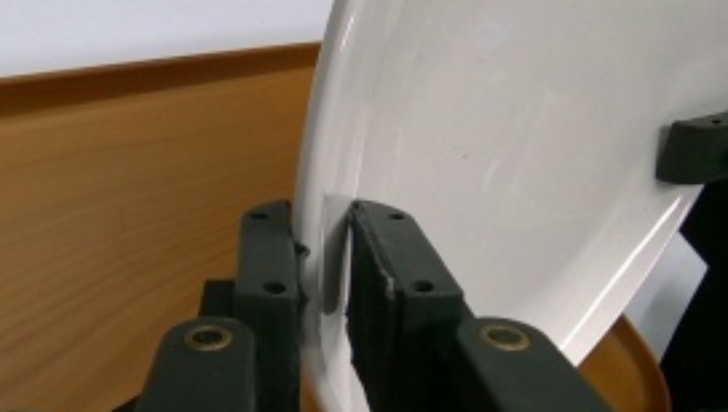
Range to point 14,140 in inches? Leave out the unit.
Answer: 7.1
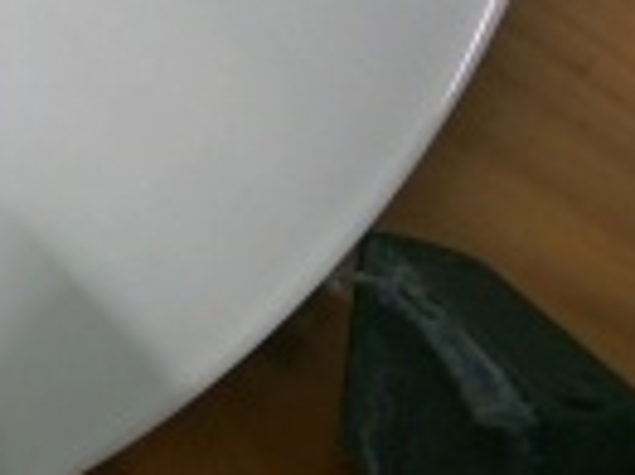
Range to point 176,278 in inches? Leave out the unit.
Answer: 3.7
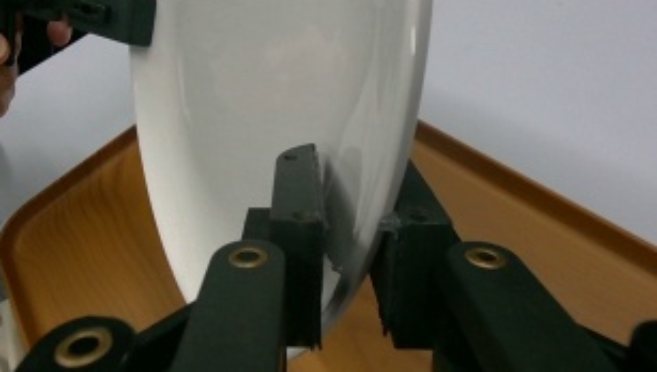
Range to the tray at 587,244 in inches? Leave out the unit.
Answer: 9.5
